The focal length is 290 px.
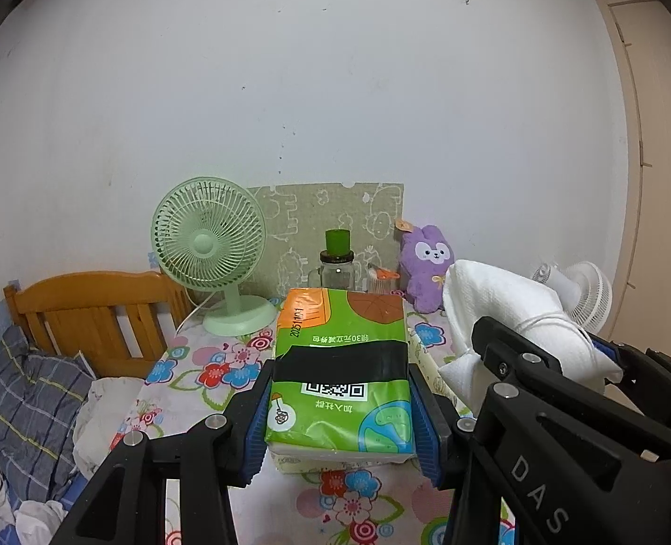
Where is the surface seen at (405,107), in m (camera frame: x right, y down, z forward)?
(0.169, -0.412, 0.618)

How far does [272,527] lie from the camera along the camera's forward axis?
20.1 cm

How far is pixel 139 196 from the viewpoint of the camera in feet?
1.994

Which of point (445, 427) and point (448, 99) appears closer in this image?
point (445, 427)

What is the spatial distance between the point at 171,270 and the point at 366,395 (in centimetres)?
50.0

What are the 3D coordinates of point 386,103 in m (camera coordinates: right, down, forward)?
(0.121, -0.415, 0.611)

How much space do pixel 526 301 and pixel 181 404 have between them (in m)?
0.454

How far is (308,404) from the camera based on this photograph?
89 mm

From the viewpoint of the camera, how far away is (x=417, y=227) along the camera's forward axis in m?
0.723

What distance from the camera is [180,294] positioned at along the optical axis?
66.0cm

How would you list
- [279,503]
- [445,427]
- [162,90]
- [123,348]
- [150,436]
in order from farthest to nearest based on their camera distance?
[123,348]
[162,90]
[150,436]
[279,503]
[445,427]

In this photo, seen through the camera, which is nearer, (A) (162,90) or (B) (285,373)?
(B) (285,373)

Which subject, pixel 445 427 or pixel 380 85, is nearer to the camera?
pixel 445 427

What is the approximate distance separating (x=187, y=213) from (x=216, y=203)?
5.4cm

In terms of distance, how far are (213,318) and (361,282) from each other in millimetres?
377

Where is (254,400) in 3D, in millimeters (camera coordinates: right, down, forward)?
(-27, 42, 86)

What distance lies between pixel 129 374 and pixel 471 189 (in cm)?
116.4

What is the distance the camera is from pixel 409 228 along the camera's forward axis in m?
0.694

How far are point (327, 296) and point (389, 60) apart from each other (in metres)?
0.713

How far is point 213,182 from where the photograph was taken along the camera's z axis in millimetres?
432

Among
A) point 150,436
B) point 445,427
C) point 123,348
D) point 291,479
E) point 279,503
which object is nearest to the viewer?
point 445,427

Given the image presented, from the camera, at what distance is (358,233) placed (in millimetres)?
714

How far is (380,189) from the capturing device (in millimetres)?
682
